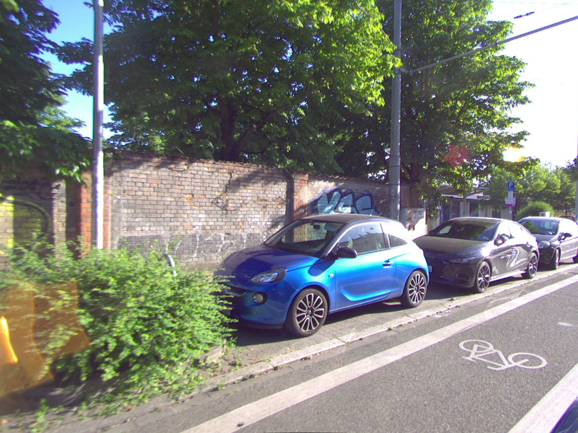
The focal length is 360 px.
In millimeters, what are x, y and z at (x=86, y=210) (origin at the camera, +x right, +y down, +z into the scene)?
(-3377, -100, 6163)

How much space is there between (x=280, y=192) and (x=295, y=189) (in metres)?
0.45

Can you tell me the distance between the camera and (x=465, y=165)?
570 inches

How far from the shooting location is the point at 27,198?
5.75 metres

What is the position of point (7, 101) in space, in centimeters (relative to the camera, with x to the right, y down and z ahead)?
(-582, -229, 768)

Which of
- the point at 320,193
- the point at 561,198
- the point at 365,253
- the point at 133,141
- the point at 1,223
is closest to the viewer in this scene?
the point at 365,253

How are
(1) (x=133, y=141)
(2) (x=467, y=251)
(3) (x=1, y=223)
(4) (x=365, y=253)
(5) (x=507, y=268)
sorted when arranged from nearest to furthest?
(4) (x=365, y=253) < (3) (x=1, y=223) < (2) (x=467, y=251) < (5) (x=507, y=268) < (1) (x=133, y=141)

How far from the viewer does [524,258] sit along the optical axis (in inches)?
323

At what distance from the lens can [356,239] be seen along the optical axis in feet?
22.5

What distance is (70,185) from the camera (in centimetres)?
609

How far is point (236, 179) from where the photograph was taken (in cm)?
800

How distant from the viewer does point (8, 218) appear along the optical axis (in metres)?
5.61

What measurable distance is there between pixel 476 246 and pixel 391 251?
2.67m

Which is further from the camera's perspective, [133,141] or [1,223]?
[133,141]

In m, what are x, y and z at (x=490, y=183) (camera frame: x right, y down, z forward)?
(29.60, -4.66, 51.15)

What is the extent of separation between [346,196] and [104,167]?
618cm

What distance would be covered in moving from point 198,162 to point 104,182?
182cm

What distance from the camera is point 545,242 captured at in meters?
10.1

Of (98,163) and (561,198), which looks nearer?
(98,163)

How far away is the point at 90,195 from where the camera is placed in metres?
6.16

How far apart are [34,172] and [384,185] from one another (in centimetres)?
883

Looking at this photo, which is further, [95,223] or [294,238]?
[95,223]

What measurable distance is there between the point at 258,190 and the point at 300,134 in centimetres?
256
